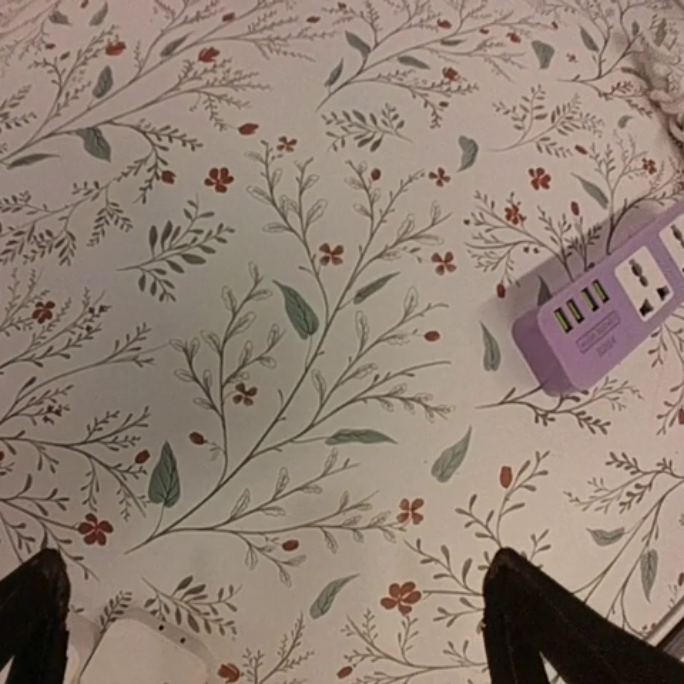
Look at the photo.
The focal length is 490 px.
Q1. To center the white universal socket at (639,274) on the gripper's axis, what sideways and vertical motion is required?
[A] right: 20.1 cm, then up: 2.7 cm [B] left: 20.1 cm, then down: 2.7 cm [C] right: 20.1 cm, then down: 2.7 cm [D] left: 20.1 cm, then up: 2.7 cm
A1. A

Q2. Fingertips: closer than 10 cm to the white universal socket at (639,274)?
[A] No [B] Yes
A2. A

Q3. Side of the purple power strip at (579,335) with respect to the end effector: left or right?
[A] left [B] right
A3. B

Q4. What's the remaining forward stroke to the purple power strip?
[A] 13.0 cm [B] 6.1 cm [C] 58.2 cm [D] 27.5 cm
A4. A

